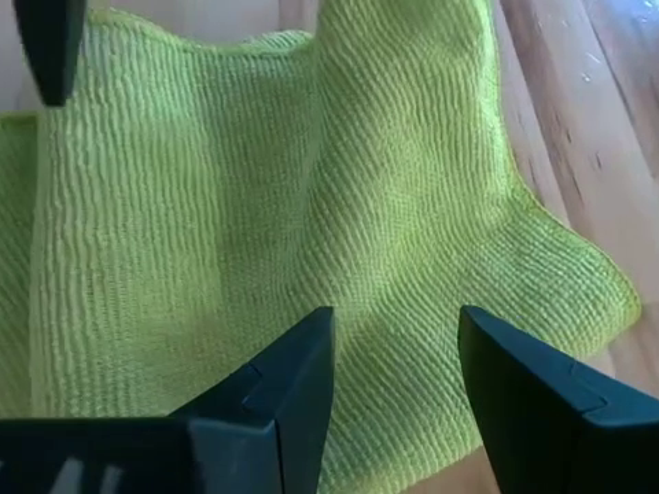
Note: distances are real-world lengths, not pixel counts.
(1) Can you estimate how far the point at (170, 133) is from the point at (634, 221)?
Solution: 16.1 cm
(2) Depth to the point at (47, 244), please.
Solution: 11.7 cm
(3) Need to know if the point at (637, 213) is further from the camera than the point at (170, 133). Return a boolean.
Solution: true
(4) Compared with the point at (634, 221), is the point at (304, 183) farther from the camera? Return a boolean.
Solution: false
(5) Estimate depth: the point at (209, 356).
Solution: 11.7 cm
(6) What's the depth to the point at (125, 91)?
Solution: 13.5 cm
